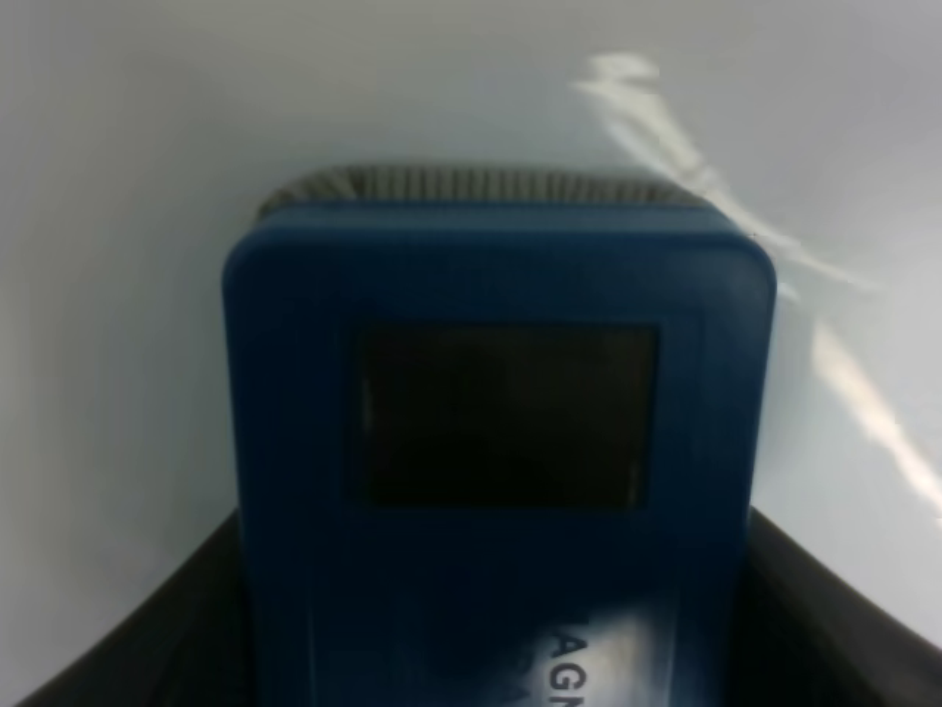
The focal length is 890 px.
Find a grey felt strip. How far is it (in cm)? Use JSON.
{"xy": [486, 184], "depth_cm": 11.0}
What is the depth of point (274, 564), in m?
0.099
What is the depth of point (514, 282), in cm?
9.1
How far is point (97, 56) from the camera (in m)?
0.104
